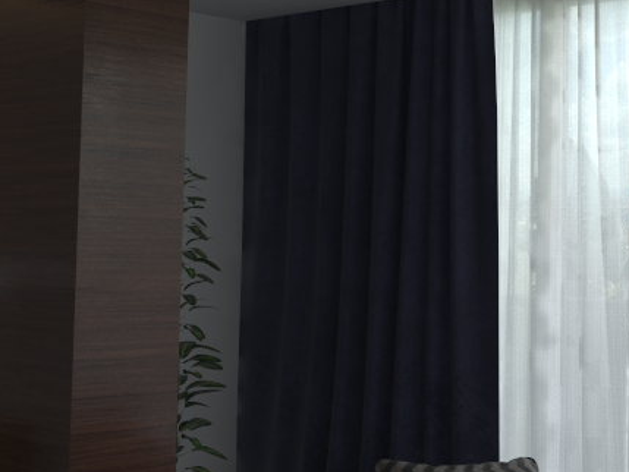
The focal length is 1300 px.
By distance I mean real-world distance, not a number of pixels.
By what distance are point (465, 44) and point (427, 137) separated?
1.44 ft

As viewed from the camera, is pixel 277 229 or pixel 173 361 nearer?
pixel 173 361

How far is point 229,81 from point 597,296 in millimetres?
2267

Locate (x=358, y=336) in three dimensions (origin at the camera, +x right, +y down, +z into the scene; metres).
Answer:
(0.20, 0.45, 5.88)

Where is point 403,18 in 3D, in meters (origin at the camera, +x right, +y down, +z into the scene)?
(0.40, -0.97, 5.69)

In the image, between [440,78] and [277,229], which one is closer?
[440,78]

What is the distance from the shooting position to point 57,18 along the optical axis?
185 inches

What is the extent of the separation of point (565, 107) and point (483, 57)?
17.7 inches

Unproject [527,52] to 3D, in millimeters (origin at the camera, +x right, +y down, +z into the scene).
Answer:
(885, -767, 5318)

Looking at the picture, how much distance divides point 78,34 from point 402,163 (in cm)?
170

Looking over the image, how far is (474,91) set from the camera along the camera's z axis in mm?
5436

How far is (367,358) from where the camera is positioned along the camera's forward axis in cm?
575

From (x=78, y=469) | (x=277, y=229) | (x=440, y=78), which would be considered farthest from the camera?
(x=277, y=229)

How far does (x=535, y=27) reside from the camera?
521 centimetres

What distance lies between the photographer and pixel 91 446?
15.2 feet

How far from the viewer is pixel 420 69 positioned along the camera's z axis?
5591 millimetres

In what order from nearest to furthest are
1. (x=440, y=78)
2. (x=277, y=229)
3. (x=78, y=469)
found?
(x=78, y=469) < (x=440, y=78) < (x=277, y=229)

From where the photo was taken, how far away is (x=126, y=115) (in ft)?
15.5

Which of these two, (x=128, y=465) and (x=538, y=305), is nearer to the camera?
(x=128, y=465)

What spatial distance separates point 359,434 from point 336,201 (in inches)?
42.0

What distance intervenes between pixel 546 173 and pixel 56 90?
194cm

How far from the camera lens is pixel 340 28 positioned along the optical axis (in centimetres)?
597

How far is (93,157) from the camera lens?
462cm
